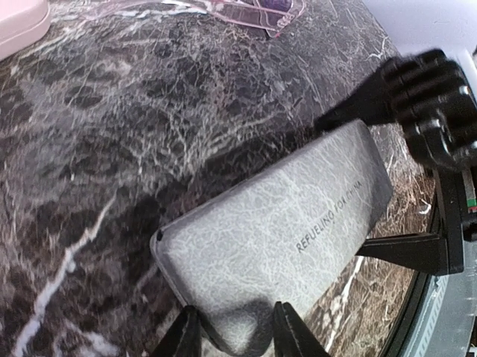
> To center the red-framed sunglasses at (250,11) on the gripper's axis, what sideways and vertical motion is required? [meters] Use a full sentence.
The sideways and vertical offset from the gripper's axis to the red-framed sunglasses at (250,11) is 0.013 m right and 0.144 m up.
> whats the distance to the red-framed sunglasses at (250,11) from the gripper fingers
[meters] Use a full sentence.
The distance from the fingertips to the red-framed sunglasses at (250,11) is 0.224 m.
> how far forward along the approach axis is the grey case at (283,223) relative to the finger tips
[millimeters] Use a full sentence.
Along the tool axis, the grey case at (283,223) sits beyond the tool tip by 27 mm.
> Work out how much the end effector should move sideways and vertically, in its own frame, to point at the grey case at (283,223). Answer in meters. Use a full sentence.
The in-plane displacement from the gripper axis to the grey case at (283,223) amounts to 0.019 m right and 0.027 m up.
